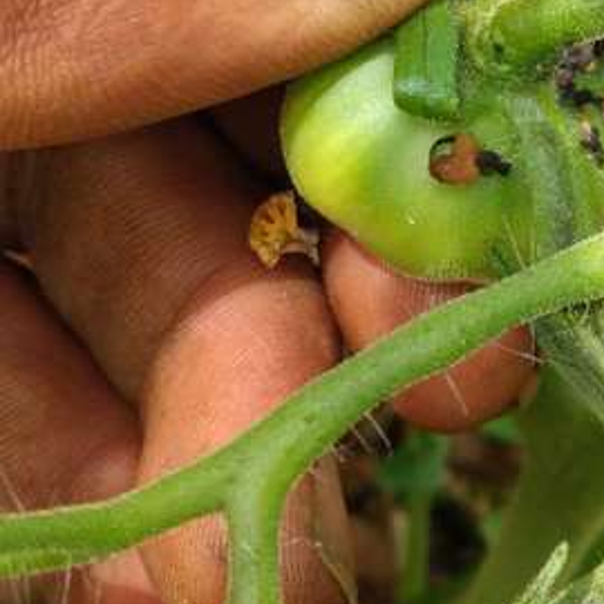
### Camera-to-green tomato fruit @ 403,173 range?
17 cm

